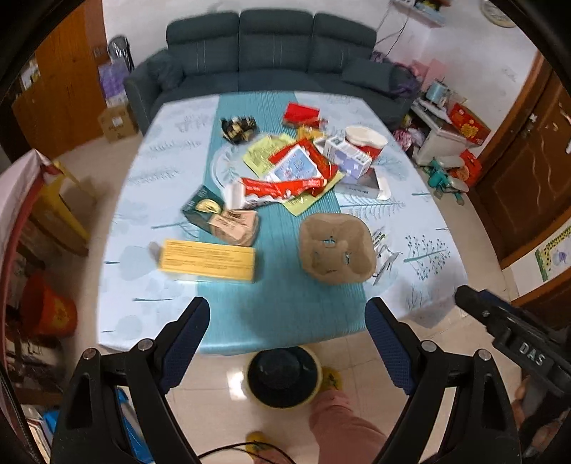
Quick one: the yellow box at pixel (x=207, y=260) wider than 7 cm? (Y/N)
N

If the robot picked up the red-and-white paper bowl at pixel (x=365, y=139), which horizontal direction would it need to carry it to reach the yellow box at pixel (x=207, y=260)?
left

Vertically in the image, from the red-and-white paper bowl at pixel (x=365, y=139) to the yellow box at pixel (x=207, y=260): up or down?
down

